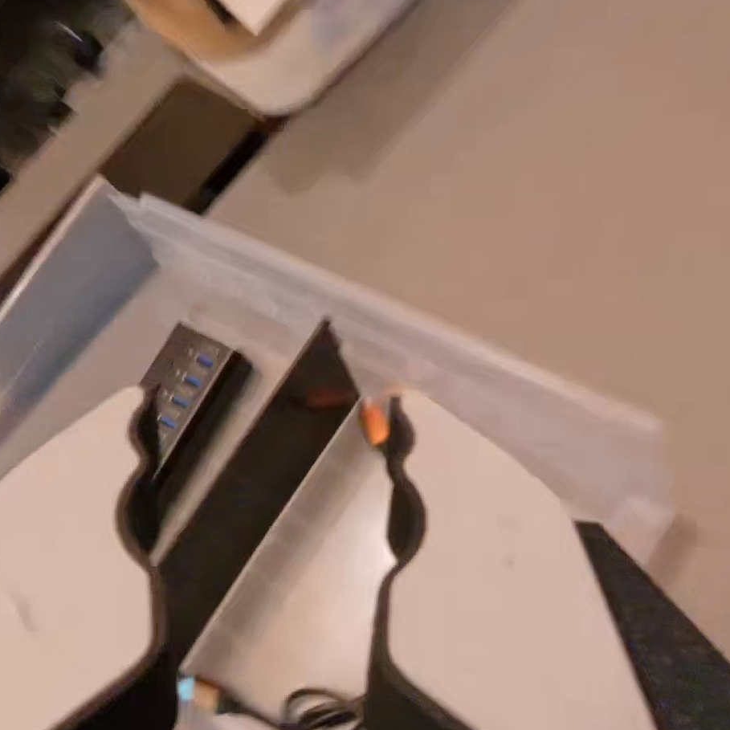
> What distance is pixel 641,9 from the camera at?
Close to 40.9 cm.
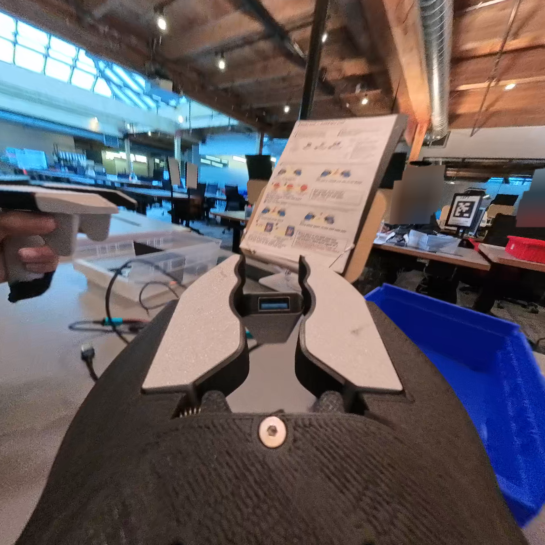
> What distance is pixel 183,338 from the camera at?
Close to 7.6 cm.
